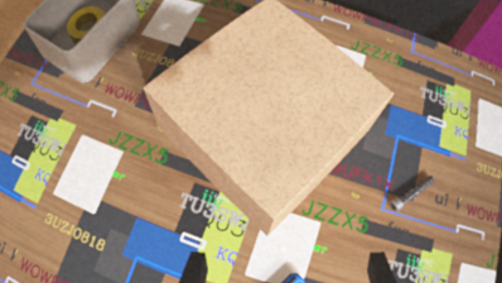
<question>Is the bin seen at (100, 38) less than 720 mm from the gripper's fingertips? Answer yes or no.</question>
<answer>Yes.</answer>
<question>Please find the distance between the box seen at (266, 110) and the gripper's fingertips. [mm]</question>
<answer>233 mm.</answer>
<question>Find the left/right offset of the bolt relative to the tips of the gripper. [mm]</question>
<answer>Right by 136 mm.</answer>
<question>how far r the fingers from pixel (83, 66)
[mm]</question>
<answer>396 mm.</answer>
